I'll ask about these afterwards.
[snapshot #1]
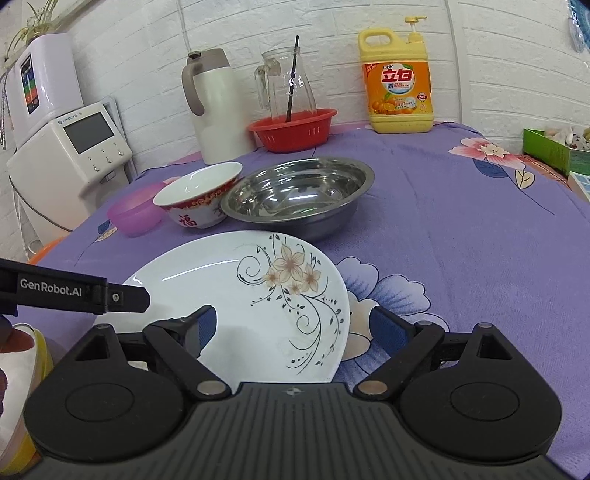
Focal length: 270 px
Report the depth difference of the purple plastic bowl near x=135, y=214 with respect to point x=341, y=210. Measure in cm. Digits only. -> 11
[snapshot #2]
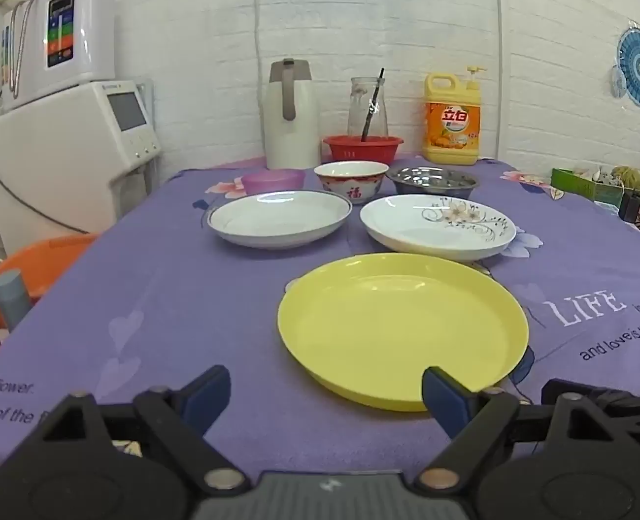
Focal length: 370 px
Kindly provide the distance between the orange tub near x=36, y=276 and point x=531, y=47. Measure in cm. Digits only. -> 146
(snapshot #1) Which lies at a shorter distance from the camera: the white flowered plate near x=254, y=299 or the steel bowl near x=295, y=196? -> white flowered plate
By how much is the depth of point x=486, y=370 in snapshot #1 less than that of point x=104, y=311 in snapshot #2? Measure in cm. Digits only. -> 25
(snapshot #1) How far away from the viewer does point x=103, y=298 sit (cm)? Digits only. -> 12
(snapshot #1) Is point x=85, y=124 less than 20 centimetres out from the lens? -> No
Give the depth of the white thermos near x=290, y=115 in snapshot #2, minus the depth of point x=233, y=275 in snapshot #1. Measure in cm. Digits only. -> 51
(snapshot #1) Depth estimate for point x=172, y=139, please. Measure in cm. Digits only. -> 69
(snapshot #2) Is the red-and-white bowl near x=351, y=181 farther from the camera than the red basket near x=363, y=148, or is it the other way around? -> red basket
